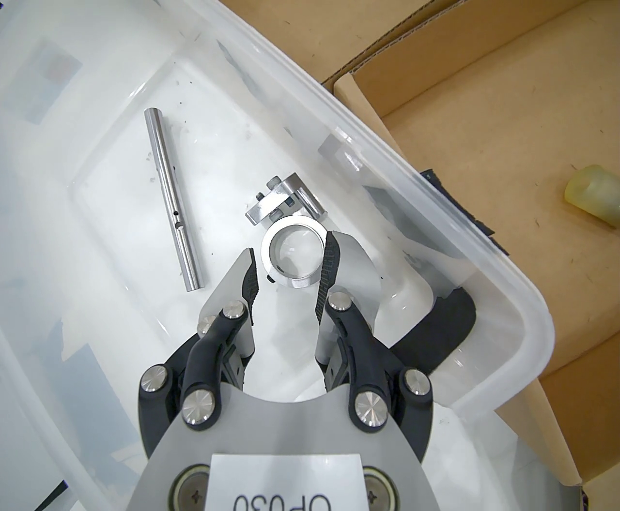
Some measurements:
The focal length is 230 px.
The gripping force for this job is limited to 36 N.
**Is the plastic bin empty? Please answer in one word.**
No

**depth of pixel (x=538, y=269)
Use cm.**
13.3

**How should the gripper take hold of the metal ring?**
It should close its jaws gently on opposite sides of the ring's outer rim.

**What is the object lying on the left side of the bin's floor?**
It is a slender metal rod.

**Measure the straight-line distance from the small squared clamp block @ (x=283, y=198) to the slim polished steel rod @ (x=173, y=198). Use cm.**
9.2

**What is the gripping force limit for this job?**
36 N

